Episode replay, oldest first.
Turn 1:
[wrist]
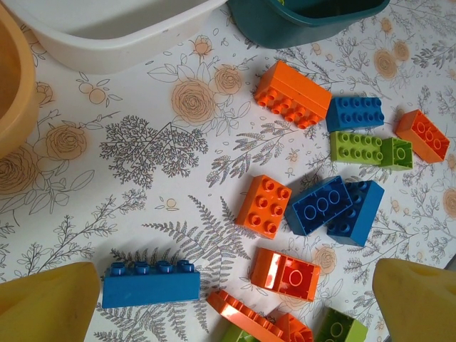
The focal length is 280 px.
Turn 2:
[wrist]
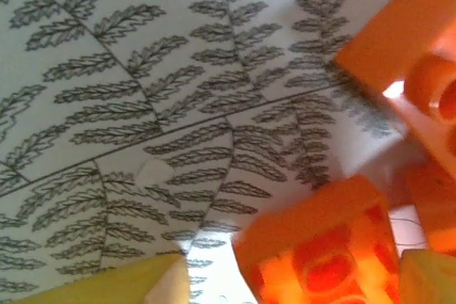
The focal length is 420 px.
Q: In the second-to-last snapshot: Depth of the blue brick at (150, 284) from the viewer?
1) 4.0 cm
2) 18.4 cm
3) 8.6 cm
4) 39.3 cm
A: 2)
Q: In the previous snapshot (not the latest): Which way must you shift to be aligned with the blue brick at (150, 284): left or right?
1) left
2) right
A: 1)
